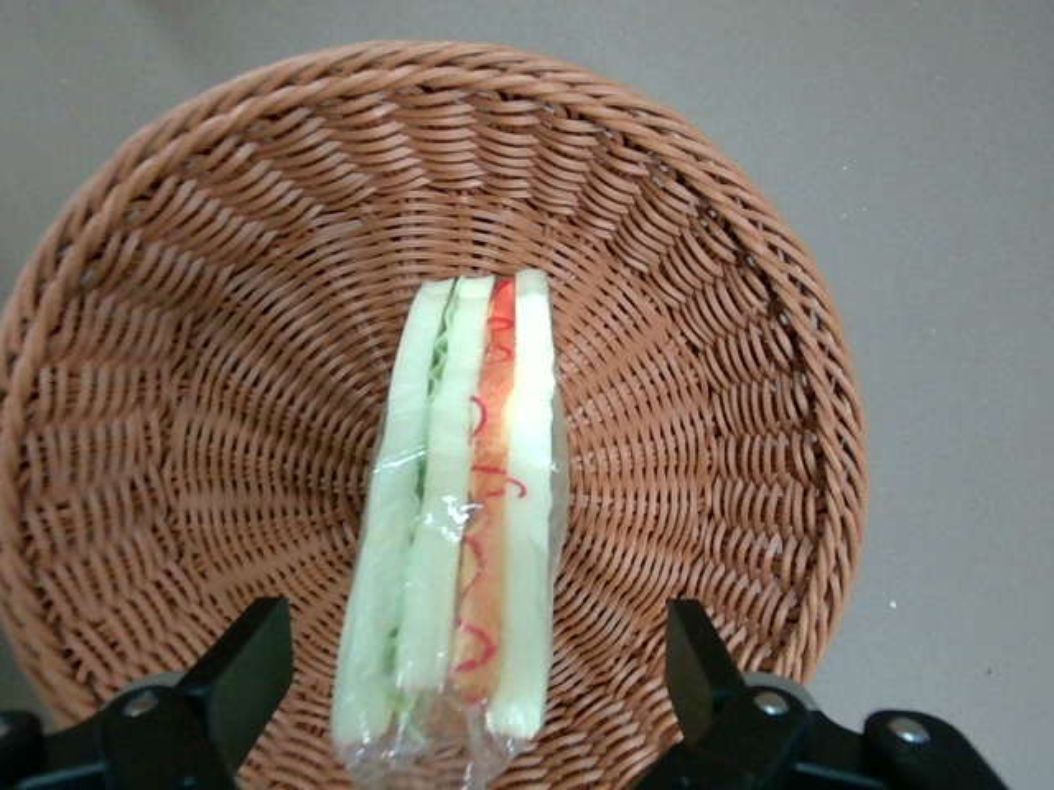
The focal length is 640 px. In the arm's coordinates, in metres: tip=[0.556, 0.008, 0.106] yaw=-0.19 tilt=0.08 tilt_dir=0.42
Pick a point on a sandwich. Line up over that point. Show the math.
Sandwich: at (468, 525)
Going straight down, the gripper lands at: (484, 607)
Error right in the picture: about -0.004 m
Error up in the picture: about 0.020 m
Picture right, in the arm's axes = (cos(yaw), sin(yaw)) = (cos(-0.19), sin(-0.19)) = (0.982, -0.189)
Picture up, in the arm's axes = (-sin(yaw), cos(yaw)) = (0.189, 0.982)
Move = error right * picture right + error up * picture up = -0.004 * (0.982, -0.189) + 0.020 * (0.189, 0.982) = (0.000, 0.020) m
Target = tip + move = (0.556, 0.008) + (0.000, 0.020) = (0.556, 0.028) m
Distance to move = sqrt(0.000^2 + 0.020^2) = 0.02000 m
Lined up to begin with (within 0.02 m)? 0.02000 >= 0.02, so no
